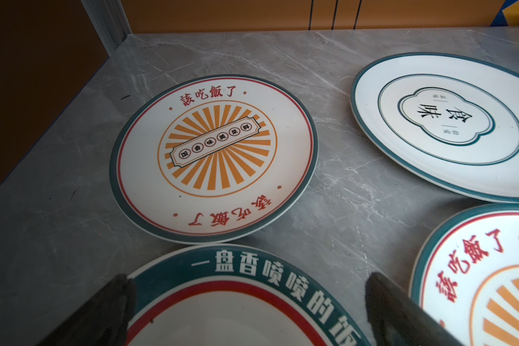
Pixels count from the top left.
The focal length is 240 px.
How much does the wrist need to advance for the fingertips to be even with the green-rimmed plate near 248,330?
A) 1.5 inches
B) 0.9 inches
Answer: B)
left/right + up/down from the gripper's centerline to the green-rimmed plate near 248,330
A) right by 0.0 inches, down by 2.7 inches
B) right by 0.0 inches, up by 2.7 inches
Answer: A)
